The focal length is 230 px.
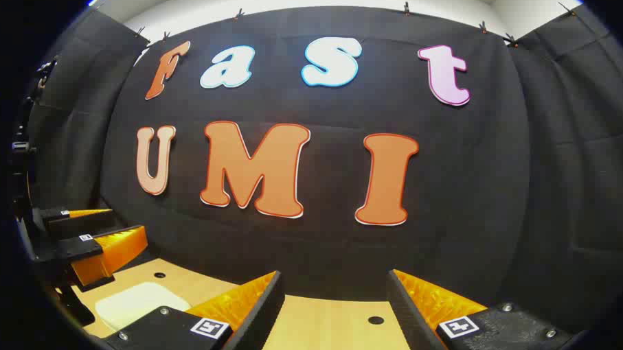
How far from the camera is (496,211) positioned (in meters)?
0.54

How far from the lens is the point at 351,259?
0.64 metres

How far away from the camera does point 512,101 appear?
0.50 metres

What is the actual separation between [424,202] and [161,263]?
3.707 ft

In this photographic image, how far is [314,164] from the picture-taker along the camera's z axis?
24.97 inches

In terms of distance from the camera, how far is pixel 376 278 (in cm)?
63.8

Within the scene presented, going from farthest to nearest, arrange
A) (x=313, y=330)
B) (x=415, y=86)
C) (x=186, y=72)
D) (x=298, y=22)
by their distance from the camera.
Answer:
(x=186, y=72), (x=298, y=22), (x=415, y=86), (x=313, y=330)

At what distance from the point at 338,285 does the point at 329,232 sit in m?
0.24

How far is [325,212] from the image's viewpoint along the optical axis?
0.63 meters

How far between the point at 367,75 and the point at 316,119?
0.762 ft

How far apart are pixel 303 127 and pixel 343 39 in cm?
39.8

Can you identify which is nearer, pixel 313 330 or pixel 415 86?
pixel 313 330

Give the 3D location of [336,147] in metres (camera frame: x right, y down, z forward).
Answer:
(0.072, -0.088, 0.626)

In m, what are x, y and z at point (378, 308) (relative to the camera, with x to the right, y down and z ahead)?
(0.222, 0.541, 0.622)

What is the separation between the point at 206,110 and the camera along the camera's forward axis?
704mm

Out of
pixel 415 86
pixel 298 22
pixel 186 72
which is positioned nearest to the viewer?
pixel 415 86

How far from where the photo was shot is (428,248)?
0.59 meters

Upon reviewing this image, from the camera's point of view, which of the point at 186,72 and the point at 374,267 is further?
the point at 186,72

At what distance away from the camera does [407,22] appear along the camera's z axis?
579 mm

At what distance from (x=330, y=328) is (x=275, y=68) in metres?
0.97

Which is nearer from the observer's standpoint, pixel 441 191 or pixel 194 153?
pixel 441 191

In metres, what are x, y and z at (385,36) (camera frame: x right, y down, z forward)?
(0.245, -0.561, 0.598)

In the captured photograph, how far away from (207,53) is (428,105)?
35.27 inches
